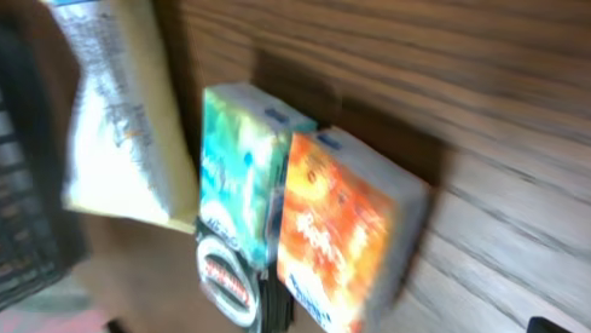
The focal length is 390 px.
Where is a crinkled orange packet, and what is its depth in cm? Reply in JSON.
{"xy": [357, 200], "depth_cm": 13.2}
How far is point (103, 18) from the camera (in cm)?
19.3
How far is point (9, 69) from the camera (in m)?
0.415
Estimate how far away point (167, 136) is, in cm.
22.5
